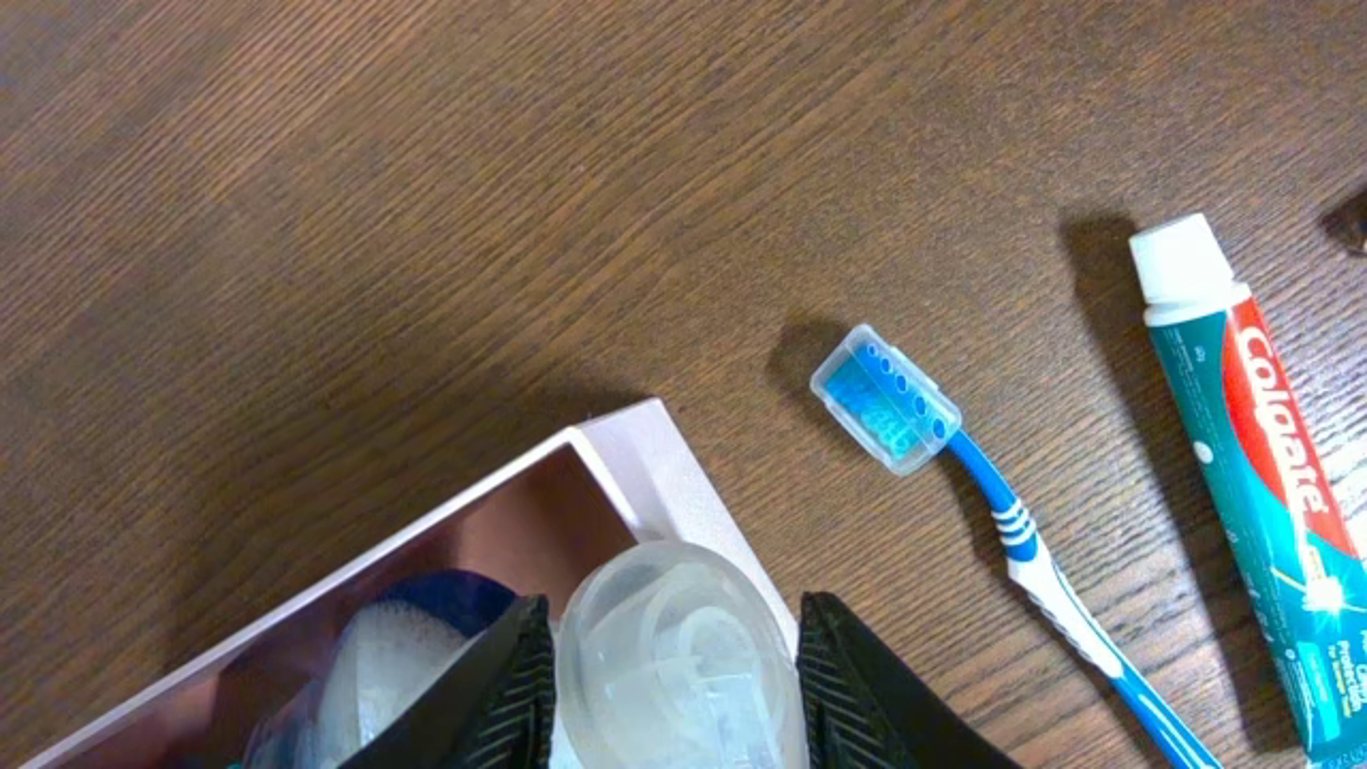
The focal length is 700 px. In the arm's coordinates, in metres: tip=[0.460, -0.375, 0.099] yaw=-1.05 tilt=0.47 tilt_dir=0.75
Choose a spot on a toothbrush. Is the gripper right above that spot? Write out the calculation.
Toothbrush: pixel (885, 402)
Where the gripper would land: (721, 511)
Error right in the picture ≈ 0.042 m
Error up in the picture ≈ 0.030 m
Picture right, in the arm's axes = (cos(yaw), sin(yaw)) = (cos(-1.05), sin(-1.05)) = (0.498, -0.867)
Picture up, in the arm's axes = (-sin(yaw), cos(yaw)) = (0.867, 0.498)
Move = error right × picture right + error up × picture up = 0.042 × (0.498, -0.867) + 0.030 × (0.867, 0.498) = (0.047, -0.021) m
New position = tip + move = (0.460, -0.375) + (0.047, -0.021) = (0.507, -0.396) m
Length of the move = √(0.047² + (-0.021)²) = 0.051 m
Lined up (within 0.02 m)? 0.051 ≥ 0.02, so no
